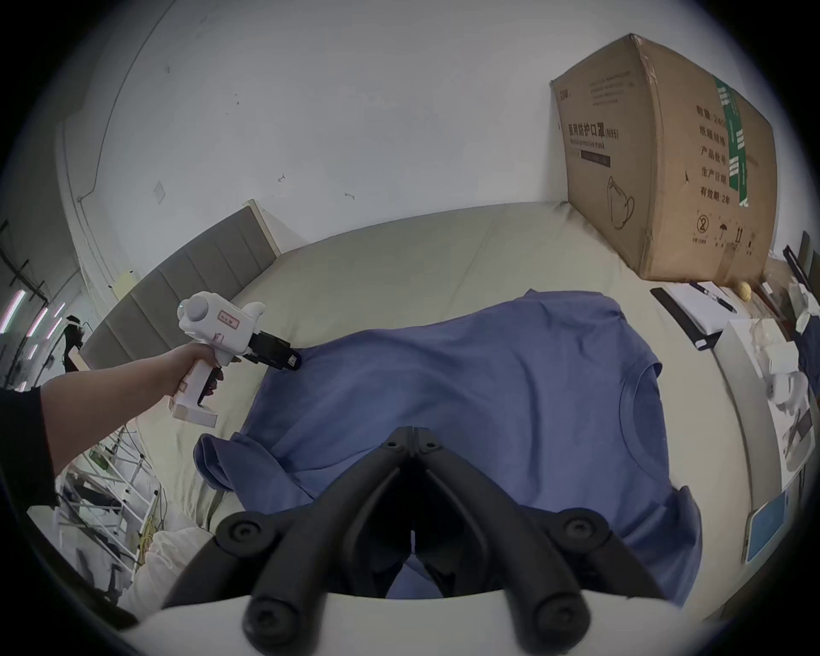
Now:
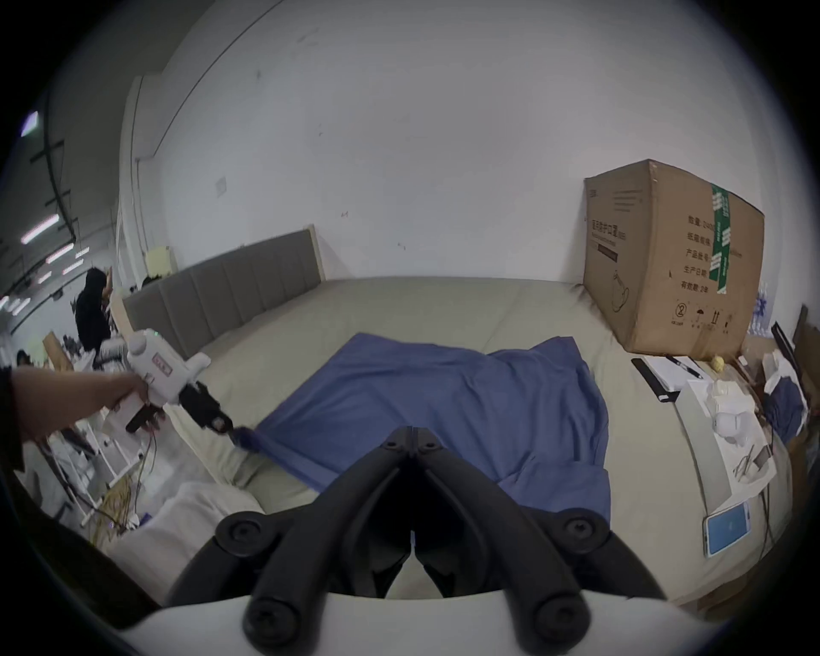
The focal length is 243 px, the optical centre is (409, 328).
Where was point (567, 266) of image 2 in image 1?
[545, 183]
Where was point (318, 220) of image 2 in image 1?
[257, 193]
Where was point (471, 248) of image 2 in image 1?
[428, 180]
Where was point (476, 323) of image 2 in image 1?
[441, 268]
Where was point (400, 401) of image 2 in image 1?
[338, 403]
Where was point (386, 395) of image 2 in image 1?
[322, 395]
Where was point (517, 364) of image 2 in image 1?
[499, 319]
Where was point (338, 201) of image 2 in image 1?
[272, 167]
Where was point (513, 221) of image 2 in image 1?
[472, 140]
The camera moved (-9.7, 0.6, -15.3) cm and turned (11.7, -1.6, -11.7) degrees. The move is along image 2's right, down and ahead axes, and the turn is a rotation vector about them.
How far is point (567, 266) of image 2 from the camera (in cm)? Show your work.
Same point in image 1: (545, 183)
Lens distortion: too large to triangulate
Depth by eye ~ 96.6 cm
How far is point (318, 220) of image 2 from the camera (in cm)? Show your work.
Same point in image 1: (257, 193)
Lens distortion: too large to triangulate
Depth by eye ~ 135.5 cm
